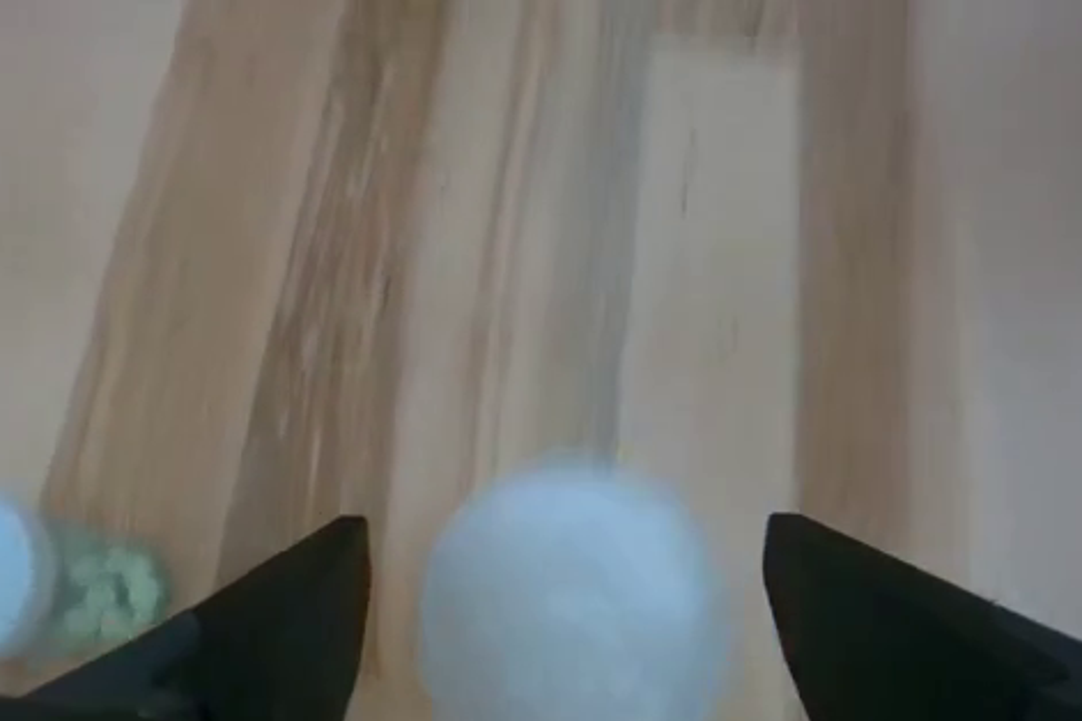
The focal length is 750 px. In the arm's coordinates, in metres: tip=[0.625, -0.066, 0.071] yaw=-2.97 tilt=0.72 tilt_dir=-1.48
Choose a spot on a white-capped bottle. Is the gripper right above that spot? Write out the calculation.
White-capped bottle: at (573, 621)
Going straight down, the gripper lands at: (544, 543)
Error right in the picture: about 0.003 m
Error up in the picture: about -0.012 m
Picture right, in the arm's axes = (cos(yaw), sin(yaw)) = (cos(-2.97), sin(-2.97)) = (-0.985, -0.171)
Picture up, in the arm's axes = (-sin(yaw), cos(yaw)) = (0.171, -0.985)
Move = error right * picture right + error up * picture up = 0.003 * (-0.985, -0.171) + (-0.012) * (0.171, -0.985) = (-0.005, 0.011) m
Goal = tip + move = (0.625, -0.066) + (-0.005, 0.011) = (0.620, -0.055) m
Distance to move = sqrt((-0.005)^2 + 0.011^2) = 0.012 m
Lined up (within 0.02 m)? 0.012 < 0.02, so yes
